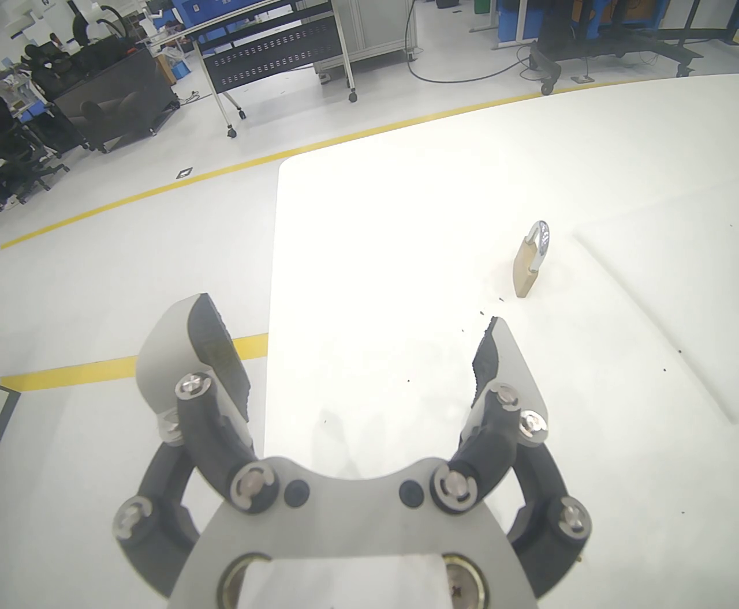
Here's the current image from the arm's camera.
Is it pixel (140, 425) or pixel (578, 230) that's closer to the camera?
Pixel (578, 230).
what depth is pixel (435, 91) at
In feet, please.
7.0 ft.
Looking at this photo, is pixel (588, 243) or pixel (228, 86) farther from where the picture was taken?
Pixel (228, 86).
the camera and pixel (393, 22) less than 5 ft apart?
No.
